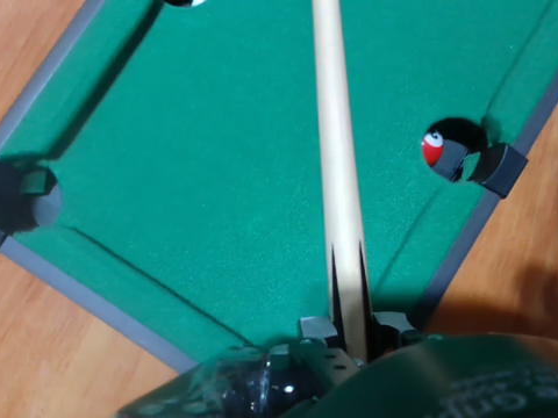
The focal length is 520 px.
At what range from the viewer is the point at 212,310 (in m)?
0.267

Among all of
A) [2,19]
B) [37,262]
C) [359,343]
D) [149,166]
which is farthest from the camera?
[2,19]

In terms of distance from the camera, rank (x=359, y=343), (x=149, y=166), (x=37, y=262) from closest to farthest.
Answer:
1. (x=359, y=343)
2. (x=37, y=262)
3. (x=149, y=166)

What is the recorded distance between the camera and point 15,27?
0.336 meters

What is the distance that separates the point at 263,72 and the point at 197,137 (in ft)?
0.165

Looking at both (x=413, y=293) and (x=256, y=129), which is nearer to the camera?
(x=413, y=293)

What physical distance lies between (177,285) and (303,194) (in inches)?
3.19

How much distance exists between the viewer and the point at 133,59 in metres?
0.279

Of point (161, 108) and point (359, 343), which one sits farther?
point (161, 108)

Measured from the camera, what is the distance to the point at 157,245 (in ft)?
0.887

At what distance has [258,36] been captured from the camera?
0.286 metres

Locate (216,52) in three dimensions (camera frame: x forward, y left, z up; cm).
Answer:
(28.3, 3.4, 8.4)

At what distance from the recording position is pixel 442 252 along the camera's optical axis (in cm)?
25.9

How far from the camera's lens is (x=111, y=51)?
0.266 m

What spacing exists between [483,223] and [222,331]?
13.9 cm

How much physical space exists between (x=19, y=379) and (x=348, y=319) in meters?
0.236

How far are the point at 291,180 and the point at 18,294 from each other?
183mm

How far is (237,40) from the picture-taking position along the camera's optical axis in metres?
0.285

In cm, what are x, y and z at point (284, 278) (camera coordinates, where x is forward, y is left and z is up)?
(27.2, -0.3, -3.6)

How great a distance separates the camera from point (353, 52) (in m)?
0.287

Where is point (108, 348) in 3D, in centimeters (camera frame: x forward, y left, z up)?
(31.7, 10.3, -8.5)

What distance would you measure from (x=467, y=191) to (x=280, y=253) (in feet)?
0.324
